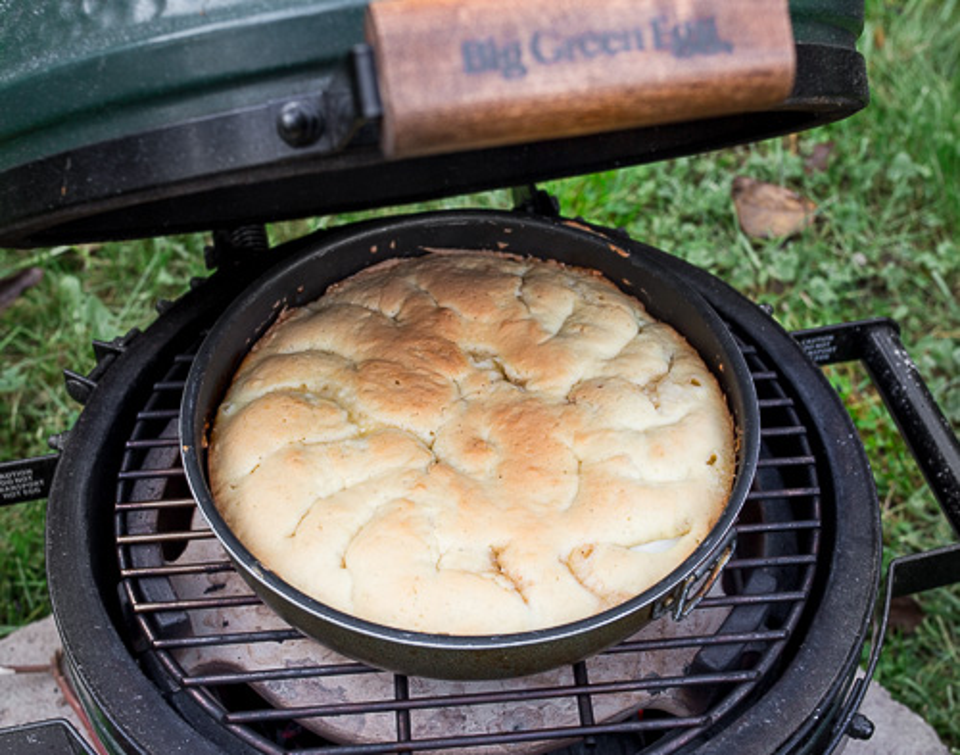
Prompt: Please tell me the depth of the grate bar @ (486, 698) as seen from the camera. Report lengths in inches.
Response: Around 24.6 inches.

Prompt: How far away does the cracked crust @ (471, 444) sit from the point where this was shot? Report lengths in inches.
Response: 26.4 inches, roughly.

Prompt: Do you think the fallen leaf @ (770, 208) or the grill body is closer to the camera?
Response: It's the grill body.

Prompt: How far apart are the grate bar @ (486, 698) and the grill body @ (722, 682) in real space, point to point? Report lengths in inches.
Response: Just about 4.1 inches.

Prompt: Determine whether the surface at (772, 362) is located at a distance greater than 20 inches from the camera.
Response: Yes.

